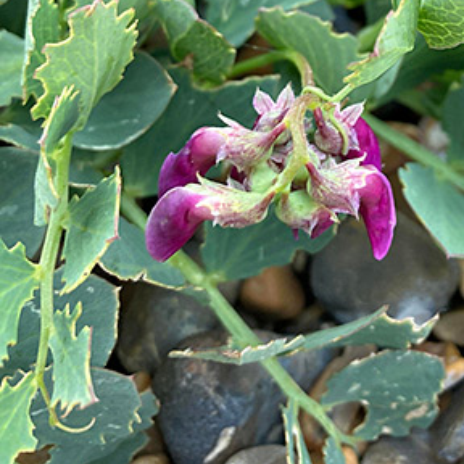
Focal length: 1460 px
Prompt: Please determine how far apart the green stem at pixel column 52, row 261 and the pebble at pixel column 221, row 403 are. Answer in cm.
Response: around 7.8 cm

Prompt: Find the true width of the brown pebble at pixel column 274, row 294. Answer in cm.
Response: around 1.9 cm

Prompt: The length of the green leaf at pixel column 186, row 123 is what? Answer in cm.
Response: around 4.8 cm

